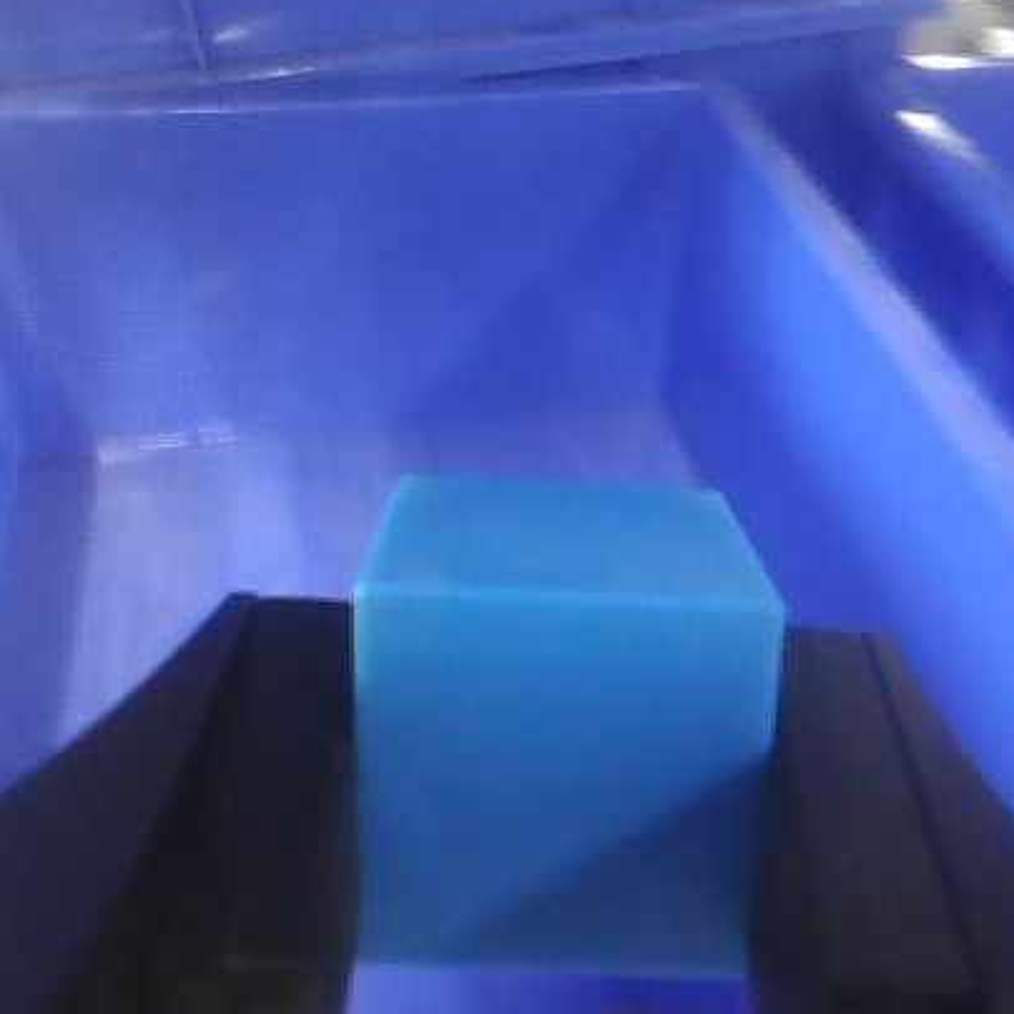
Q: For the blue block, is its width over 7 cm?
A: no
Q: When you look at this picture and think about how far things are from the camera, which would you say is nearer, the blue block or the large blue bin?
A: blue block
